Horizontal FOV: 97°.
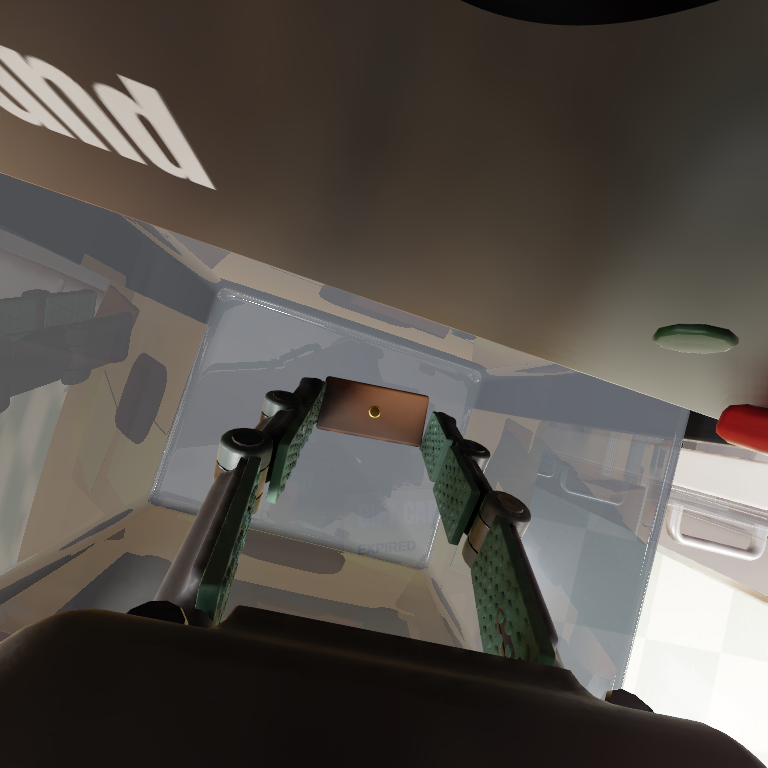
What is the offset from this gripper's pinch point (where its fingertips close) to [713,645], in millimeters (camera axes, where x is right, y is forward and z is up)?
(1164, 1020, -896)

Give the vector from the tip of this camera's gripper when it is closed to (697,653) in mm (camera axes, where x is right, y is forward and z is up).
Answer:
(1098, 1011, -916)

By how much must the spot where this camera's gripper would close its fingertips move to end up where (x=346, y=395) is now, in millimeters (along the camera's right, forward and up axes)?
(-16, 19, 18)

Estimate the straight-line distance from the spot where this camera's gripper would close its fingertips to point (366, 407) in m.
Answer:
0.023

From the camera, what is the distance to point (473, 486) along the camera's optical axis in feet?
0.398

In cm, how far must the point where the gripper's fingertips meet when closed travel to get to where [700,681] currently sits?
180.9

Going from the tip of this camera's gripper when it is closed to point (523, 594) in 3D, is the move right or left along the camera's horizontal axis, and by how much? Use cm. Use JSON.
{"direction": "right", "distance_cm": 3.8}

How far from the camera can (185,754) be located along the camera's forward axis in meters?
0.028

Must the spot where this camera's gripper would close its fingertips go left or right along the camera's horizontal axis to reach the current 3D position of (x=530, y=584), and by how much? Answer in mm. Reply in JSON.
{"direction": "right", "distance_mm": 41}

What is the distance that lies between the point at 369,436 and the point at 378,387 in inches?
1.09

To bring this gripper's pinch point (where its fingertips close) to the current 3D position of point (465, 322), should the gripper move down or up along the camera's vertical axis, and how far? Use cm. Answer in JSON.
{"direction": "up", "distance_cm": 3.3}

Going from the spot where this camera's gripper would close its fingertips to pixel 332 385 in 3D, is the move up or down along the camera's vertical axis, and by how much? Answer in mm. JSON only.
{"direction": "up", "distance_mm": 23}

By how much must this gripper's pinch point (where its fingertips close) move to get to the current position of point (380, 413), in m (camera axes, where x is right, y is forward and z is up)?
(0.003, 0.018, 0.008)

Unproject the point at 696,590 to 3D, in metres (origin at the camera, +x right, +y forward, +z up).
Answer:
(1.095, 1.184, -0.723)

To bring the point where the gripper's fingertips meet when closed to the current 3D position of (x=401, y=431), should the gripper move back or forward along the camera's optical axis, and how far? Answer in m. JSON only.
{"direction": "forward", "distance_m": 0.021}

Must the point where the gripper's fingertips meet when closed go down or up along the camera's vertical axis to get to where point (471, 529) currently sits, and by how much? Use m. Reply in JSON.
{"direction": "down", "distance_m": 0.028}

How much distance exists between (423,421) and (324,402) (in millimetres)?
57

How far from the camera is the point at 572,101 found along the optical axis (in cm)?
1.6

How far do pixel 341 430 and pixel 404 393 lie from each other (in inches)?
1.61

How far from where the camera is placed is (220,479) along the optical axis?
9.7cm
